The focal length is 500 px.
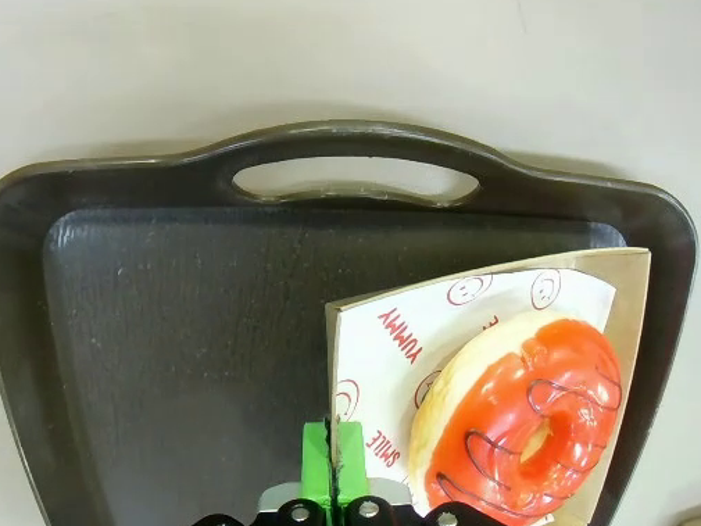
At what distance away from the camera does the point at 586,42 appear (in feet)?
0.575

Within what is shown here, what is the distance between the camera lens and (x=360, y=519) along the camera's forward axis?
0.094 metres

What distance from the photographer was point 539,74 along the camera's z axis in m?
0.178

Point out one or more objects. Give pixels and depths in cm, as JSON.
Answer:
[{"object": "box", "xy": [374, 340], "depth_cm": 14.4}, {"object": "donut", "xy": [526, 423], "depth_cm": 14.8}]

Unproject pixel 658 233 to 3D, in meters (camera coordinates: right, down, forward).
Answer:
(0.129, -0.014, 0.183)

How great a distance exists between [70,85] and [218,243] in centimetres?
8.6

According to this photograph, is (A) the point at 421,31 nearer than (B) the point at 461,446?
No

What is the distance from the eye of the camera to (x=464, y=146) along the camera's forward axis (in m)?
0.151

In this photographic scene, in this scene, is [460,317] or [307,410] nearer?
[460,317]

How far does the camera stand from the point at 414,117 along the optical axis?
0.179 metres

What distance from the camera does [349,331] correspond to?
14.0 cm

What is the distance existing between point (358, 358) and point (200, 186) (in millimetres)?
79

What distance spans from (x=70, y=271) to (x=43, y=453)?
0.282 ft

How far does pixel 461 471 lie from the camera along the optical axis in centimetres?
14.8

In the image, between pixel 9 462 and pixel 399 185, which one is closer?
pixel 399 185

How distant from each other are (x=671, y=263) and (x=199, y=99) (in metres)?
0.199

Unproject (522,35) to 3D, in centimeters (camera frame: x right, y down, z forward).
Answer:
(6.6, -8.8, 17.3)

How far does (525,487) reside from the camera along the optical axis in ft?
0.518
